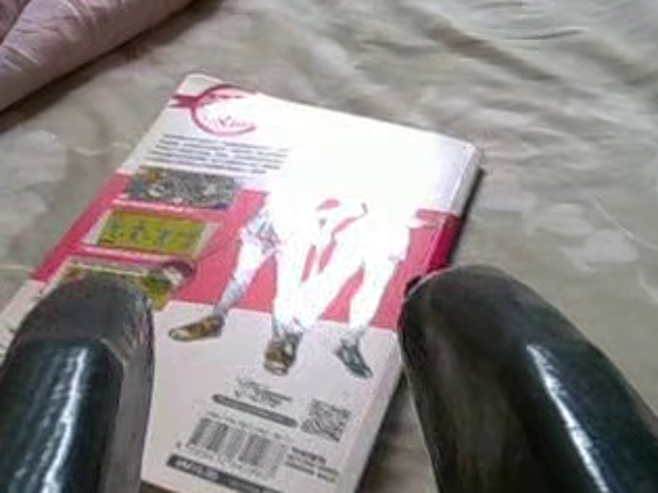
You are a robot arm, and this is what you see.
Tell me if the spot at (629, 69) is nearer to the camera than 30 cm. nope
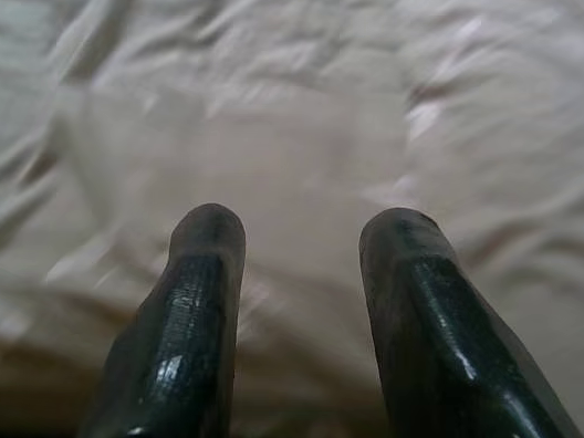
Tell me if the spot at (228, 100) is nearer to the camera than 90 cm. yep
